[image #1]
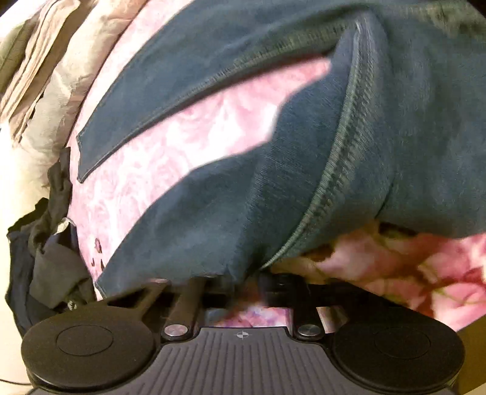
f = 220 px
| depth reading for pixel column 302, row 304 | 7 centimeters |
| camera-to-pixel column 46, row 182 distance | 68 centimeters |
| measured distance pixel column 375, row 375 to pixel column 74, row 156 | 82 centimeters |
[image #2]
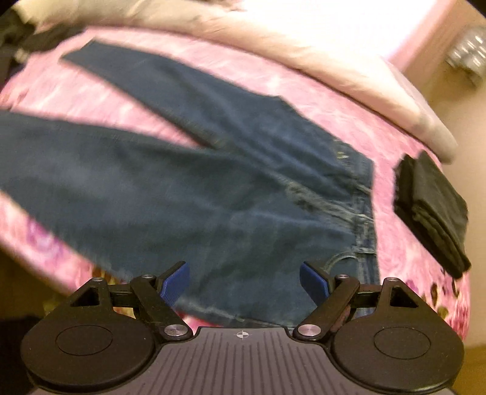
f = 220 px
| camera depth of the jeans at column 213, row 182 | 31 centimeters |
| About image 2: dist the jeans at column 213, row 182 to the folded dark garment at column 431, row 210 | 48 centimeters |
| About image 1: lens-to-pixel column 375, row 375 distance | 3 centimeters |
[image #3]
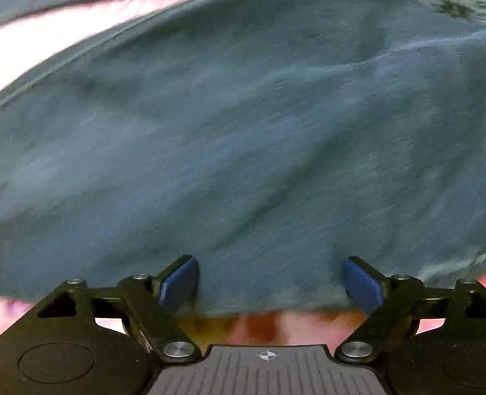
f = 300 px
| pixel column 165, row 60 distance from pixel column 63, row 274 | 15 centimeters |
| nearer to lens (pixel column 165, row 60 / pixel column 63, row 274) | pixel column 63, row 274 |
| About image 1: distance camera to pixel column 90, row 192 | 48 centimeters |
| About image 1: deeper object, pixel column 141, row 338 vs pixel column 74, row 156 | pixel column 74, row 156 |
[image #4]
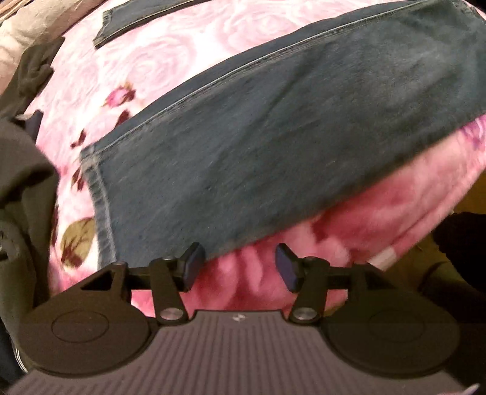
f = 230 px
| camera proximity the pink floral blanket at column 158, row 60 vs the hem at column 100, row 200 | the hem |
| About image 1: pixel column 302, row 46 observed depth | 16 centimeters |
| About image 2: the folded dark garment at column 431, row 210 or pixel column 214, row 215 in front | pixel column 214, row 215 |
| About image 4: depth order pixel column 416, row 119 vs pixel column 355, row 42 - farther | pixel column 355, row 42 |
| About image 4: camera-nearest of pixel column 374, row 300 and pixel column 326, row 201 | pixel column 374, row 300 |
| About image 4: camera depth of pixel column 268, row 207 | 17 centimeters |
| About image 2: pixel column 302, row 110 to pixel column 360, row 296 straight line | 50 centimeters |
